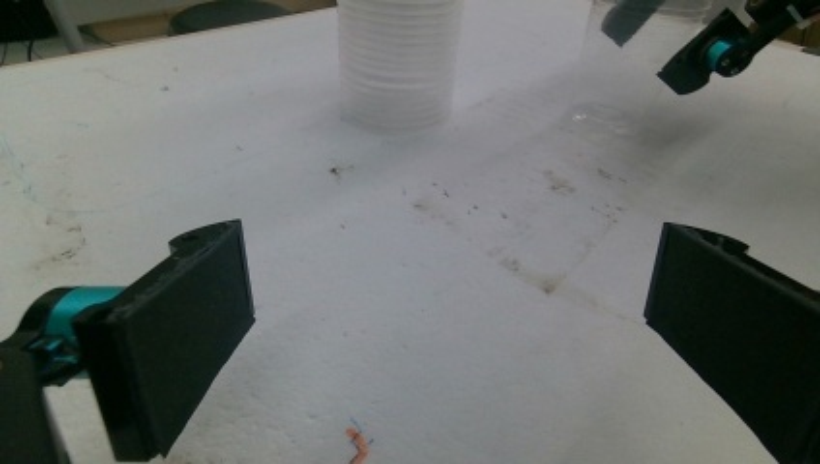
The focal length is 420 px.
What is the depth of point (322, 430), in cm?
12.0
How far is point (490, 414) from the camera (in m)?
0.127
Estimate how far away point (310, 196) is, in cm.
20.1
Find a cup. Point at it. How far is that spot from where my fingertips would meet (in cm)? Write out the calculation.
Where the fingertips would meet: pixel (445, 259), depth ≈ 11.4 cm
Cup: pixel (397, 33), depth ≈ 21.5 cm
Forward = object depth − fingertip depth = 21.5 − 11.4 = 10.1 cm
Right of the fingertips ≈ -1.6 cm
Down from the fingertips ≈ -10.9 cm
Distance = √(forward² + right² + down²) = √(10.1² + (-1.6)² + (-10.9)²) = 14.9 cm
